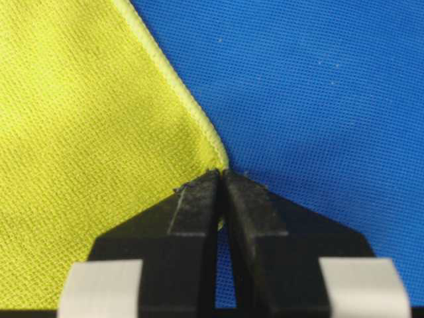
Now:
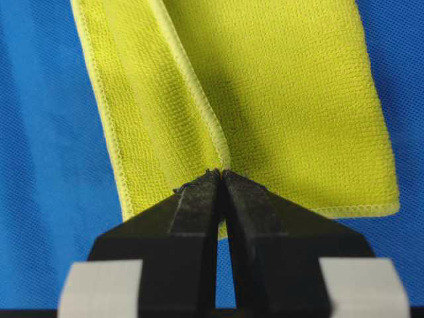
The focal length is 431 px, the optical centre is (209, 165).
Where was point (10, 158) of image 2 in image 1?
out of view
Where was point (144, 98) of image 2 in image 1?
out of view
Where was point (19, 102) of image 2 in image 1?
out of view
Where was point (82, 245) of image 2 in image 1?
out of view
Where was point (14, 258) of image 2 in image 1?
out of view
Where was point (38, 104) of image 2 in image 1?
out of view
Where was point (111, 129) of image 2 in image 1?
out of view
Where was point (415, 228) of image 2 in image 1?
out of view
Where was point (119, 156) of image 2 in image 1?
out of view
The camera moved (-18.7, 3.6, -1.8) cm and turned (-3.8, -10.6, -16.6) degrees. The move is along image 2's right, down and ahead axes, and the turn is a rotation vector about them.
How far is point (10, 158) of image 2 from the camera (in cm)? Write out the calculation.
Same point in image 1: out of view, so can't triangulate
Estimated depth ~ 22.5 cm
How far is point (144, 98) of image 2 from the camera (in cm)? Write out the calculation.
Same point in image 1: out of view, so can't triangulate
Estimated depth ~ 18.3 cm
